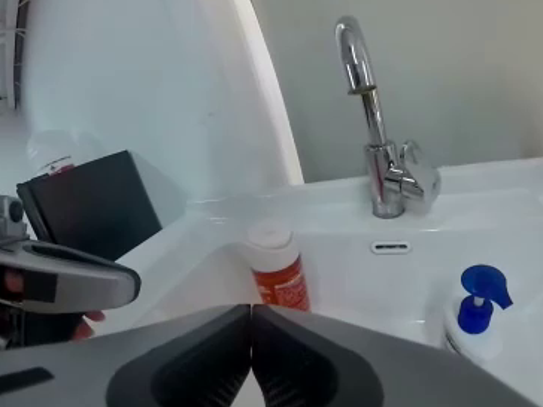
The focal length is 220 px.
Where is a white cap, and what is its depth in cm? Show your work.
Location: (269, 248)
Edges: (244, 255), (293, 237)
Size in the image = sqrt((293 - 244)**2 + (255 - 237)**2) = 52 px
Actual size ~ 5.2 cm
Depth = focal length * actual size / size in the image = 220 * 5.2 / 52 = 22.0 cm
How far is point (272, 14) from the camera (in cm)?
46.2
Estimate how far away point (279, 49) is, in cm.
49.1
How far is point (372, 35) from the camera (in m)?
0.378
